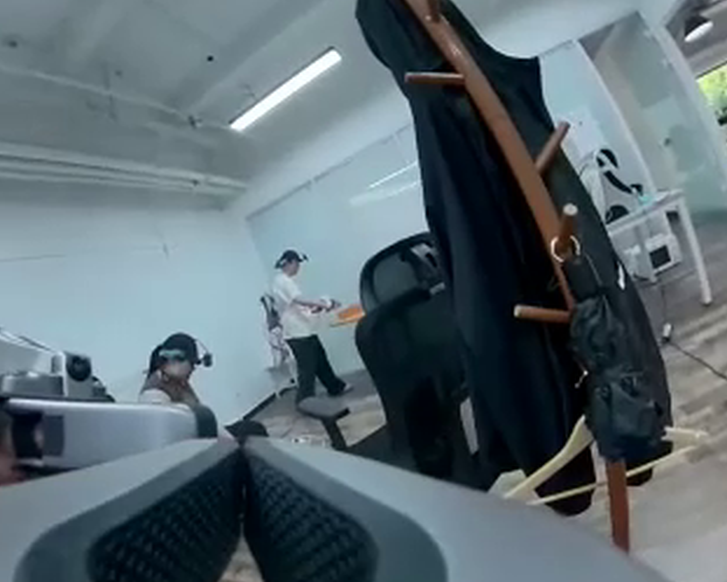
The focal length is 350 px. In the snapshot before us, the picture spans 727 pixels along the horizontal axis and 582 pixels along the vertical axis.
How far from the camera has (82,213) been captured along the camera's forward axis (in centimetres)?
255.0

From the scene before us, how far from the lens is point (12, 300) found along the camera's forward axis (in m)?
1.80

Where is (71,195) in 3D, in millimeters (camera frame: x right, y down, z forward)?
(-2673, -906, 2474)

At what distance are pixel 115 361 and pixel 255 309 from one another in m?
2.03

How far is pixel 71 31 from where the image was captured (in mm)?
1765

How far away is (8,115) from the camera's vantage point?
170.7 centimetres

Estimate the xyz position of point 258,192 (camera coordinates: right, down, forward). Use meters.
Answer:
(-1.349, -1.310, 4.416)

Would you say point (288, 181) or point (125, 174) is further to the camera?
point (288, 181)

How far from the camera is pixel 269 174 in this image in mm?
4330

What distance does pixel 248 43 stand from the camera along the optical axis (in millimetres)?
3033

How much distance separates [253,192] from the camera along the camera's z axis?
4.43 metres

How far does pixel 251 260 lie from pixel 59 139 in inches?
111.31

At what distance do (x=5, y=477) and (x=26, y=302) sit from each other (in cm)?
293.7

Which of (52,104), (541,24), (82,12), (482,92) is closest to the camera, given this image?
(482,92)

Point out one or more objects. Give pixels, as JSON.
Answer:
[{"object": "umbrella", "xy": [625, 372]}]

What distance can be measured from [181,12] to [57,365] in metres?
3.53

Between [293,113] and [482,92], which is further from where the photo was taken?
[293,113]

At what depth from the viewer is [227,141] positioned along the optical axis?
413.2 cm
